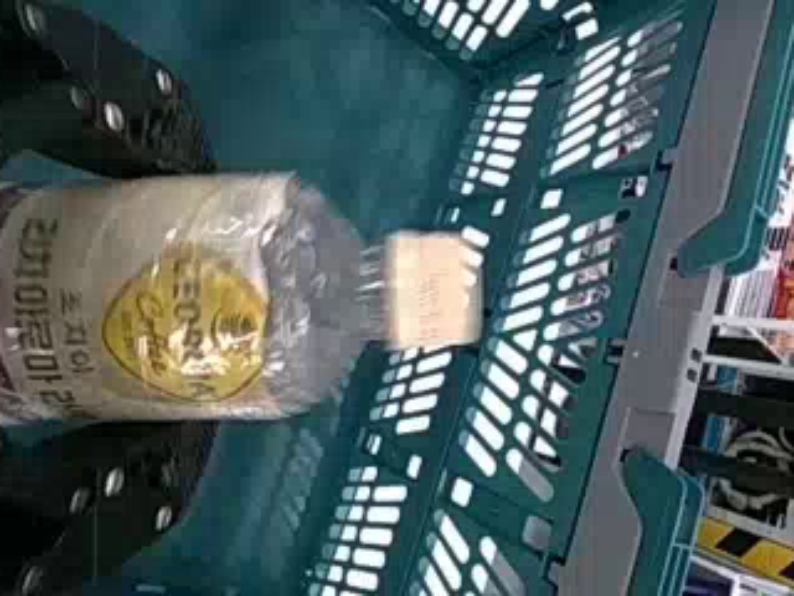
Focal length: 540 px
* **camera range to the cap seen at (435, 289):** 6.0 inches
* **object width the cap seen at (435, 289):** 1.1 inches
